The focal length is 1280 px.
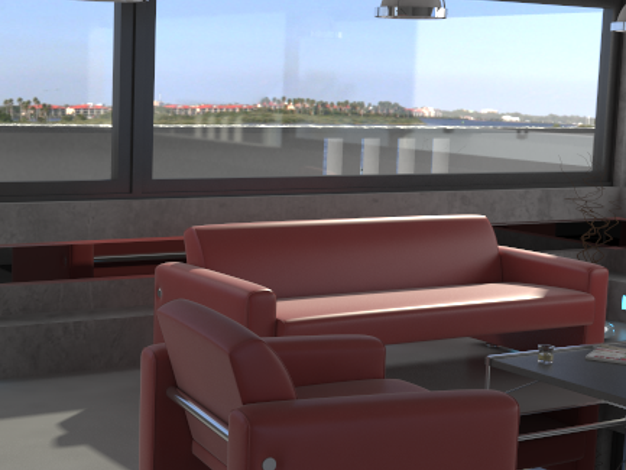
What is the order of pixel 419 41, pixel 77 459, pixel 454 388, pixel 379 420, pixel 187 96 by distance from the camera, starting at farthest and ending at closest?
pixel 419 41
pixel 187 96
pixel 454 388
pixel 77 459
pixel 379 420

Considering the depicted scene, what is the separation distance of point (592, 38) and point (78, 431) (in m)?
5.71

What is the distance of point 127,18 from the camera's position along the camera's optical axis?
780cm

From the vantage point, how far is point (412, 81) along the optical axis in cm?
919

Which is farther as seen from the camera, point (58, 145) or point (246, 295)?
point (58, 145)

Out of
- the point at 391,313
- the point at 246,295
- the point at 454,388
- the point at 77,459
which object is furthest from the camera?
the point at 454,388

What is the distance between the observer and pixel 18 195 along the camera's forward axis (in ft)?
24.7

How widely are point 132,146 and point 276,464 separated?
411cm

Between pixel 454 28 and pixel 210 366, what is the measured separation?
17.7 ft

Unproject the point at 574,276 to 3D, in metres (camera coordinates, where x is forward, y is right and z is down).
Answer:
(7.97, 1.58, 0.26)

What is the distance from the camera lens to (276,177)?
857 centimetres

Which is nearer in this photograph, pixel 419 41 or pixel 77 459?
pixel 77 459

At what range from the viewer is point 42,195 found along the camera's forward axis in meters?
7.60

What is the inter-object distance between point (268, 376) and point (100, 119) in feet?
12.8

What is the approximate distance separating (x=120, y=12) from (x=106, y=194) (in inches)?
43.9

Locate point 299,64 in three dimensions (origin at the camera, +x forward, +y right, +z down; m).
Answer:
(8.63, -0.09, -1.14)

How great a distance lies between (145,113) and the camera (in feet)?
26.1

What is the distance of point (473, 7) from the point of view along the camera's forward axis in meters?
9.43

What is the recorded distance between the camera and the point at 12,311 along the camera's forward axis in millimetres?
7492

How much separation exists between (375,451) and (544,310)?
11.5ft

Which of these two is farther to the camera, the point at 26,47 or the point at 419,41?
the point at 419,41

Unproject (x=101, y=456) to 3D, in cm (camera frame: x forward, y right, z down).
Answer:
(581, -97, 101)

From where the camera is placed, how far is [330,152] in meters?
8.86
